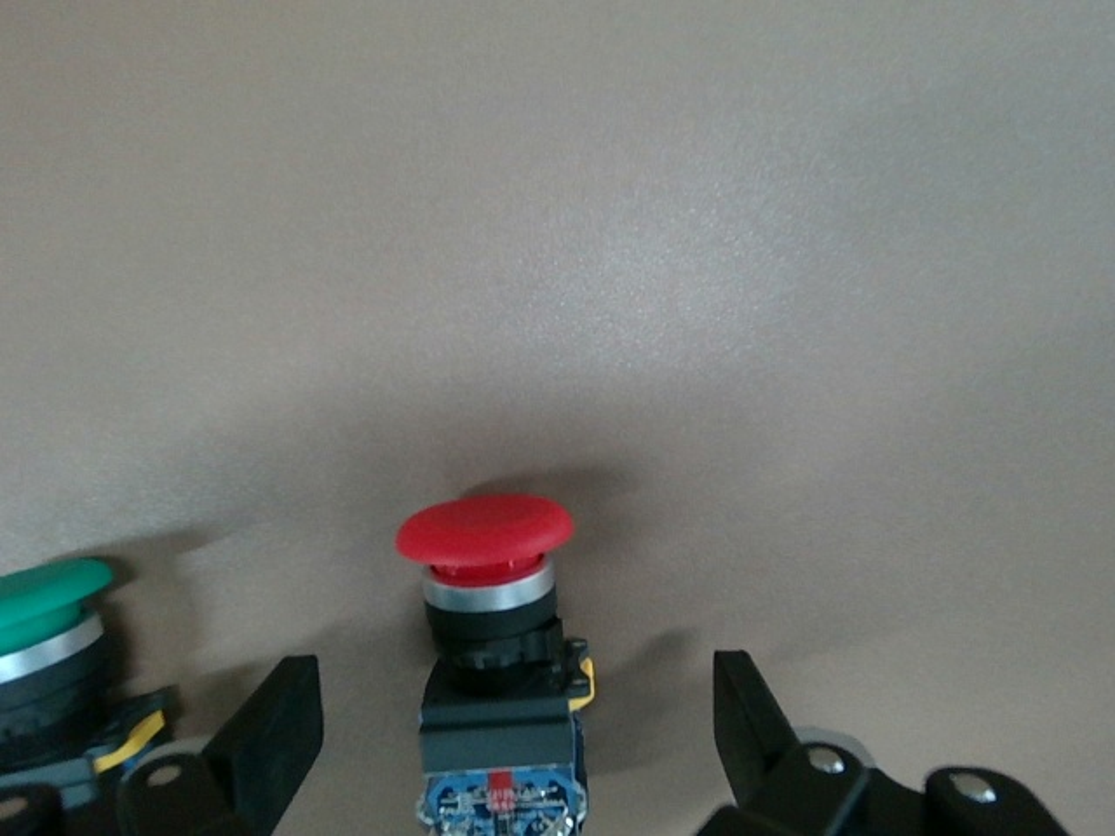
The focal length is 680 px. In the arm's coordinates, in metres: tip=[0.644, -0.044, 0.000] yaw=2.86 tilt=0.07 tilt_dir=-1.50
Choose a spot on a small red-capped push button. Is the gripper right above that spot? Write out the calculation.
Small red-capped push button: pixel (485, 603)
Going straight down, the gripper lands at: (517, 666)
Offset right in the image ≈ -0.007 m
Offset up in the image ≈ 0.019 m
Image right, in the arm's axes = (cos(yaw), sin(yaw)) = (cos(2.86), sin(2.86)) = (-0.961, 0.278)
Image up, in the arm's axes = (-sin(yaw), cos(yaw)) = (-0.278, -0.961)
Move = offset right × image right + offset up × image up = -0.007 × (-0.961, 0.278) + 0.019 × (-0.278, -0.961) = (0.001, -0.020) m
Target = tip + move = (0.644, -0.044) + (0.001, -0.020) = (0.645, -0.064) m
Length of the move = √(0.001² + (-0.020)²) = 0.02002 m
Lined up (within 0.02 m)? 0.02002 ≥ 0.02, so no
